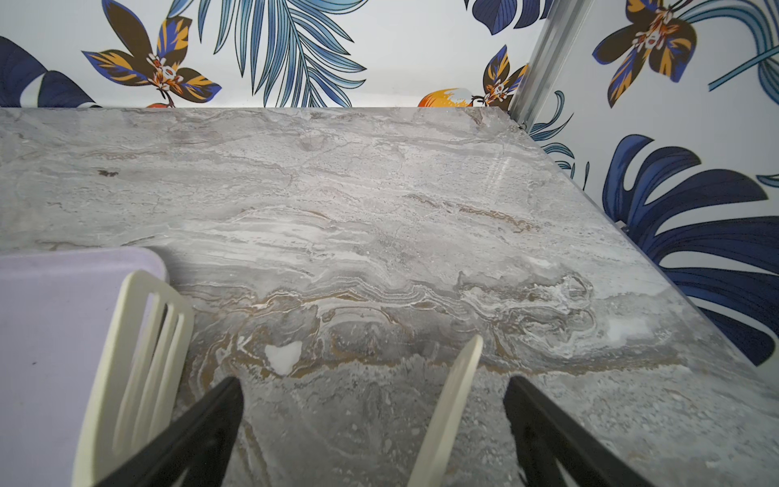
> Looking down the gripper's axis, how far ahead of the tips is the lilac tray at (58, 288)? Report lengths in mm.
Approximately 77 mm.
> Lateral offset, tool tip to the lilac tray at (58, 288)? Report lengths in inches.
8.2 in to the left.
